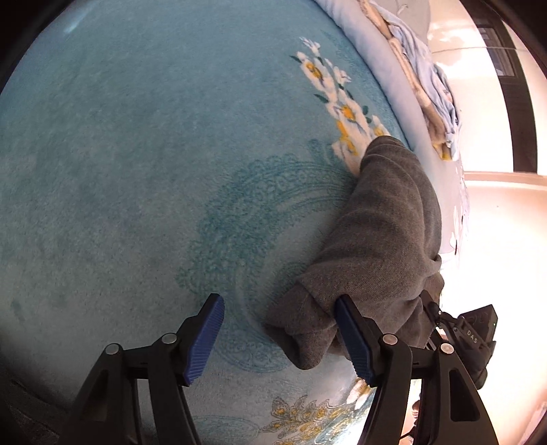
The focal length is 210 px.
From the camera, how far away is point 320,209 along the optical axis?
18.3cm

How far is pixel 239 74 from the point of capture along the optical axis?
12.7 centimetres

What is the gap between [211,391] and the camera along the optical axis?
12.6cm

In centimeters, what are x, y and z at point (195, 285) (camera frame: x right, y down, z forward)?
(-5.1, 2.8, 12.3)

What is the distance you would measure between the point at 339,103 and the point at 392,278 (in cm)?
19.9

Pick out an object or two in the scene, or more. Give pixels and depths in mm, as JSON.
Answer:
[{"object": "teal flowered blanket", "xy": [137, 171], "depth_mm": 97}, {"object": "dark grey knit garment", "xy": [386, 233], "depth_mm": 123}]

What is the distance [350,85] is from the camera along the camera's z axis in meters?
0.211

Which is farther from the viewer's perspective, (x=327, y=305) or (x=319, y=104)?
(x=319, y=104)

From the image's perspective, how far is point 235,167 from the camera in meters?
0.135

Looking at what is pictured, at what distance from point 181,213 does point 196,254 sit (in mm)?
27

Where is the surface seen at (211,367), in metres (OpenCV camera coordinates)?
(-0.047, 0.090, 0.126)

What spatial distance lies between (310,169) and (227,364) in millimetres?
172

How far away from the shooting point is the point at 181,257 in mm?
117

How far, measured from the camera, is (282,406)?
0.169 m

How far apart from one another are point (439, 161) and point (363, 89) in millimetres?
275

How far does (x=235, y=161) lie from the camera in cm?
13.4

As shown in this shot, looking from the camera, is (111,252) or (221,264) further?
(221,264)

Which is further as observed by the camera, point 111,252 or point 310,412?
point 310,412
